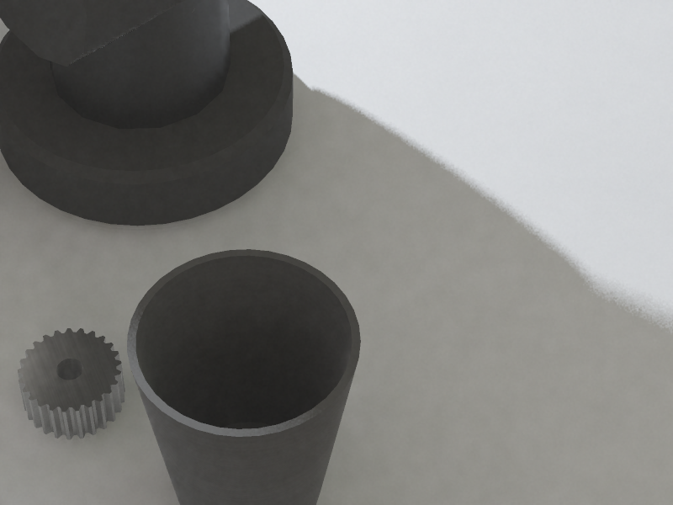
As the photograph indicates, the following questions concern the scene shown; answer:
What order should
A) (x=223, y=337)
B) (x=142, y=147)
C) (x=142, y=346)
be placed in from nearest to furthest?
(x=142, y=346) → (x=223, y=337) → (x=142, y=147)

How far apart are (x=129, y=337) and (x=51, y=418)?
90 millimetres

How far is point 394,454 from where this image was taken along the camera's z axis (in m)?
0.638

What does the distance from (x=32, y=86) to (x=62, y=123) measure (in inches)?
1.09

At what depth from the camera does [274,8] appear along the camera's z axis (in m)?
0.805

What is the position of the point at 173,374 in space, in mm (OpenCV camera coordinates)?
(-61, 46, 599)

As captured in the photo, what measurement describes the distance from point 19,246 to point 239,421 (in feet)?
0.448

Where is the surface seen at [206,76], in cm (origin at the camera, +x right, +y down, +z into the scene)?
(-5.7, -7.7, 69.8)

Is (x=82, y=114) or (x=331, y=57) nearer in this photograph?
(x=82, y=114)

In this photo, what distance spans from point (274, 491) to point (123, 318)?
0.454 ft

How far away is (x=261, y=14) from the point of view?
750 millimetres

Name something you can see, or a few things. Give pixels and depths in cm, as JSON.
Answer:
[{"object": "cup", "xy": [244, 374], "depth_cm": 62.3}]

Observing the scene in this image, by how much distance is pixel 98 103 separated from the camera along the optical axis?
0.693m

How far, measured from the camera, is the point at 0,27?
791 mm

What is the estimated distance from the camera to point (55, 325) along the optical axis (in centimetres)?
67.5

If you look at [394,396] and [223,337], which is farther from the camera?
[394,396]

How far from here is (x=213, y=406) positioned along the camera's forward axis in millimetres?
629

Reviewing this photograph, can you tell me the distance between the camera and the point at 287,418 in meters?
0.633
